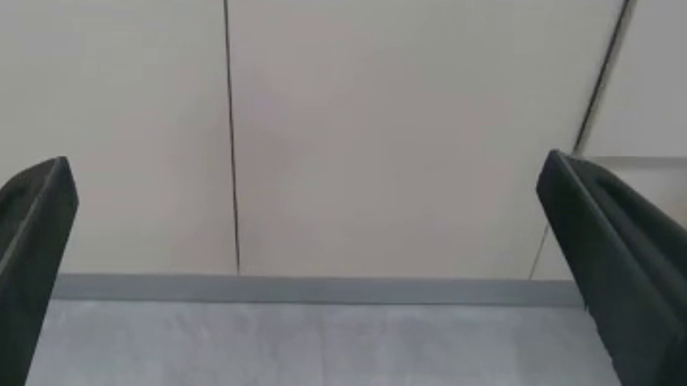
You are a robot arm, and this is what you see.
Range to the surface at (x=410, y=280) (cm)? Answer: 95.1 centimeters
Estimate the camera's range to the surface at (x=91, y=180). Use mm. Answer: 769 millimeters
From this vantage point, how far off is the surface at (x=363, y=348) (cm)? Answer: 97.3 centimeters
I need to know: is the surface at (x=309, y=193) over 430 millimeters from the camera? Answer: yes
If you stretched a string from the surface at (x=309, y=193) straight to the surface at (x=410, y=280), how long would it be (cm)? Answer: 23.2 centimeters
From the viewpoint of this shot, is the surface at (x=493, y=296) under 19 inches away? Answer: no
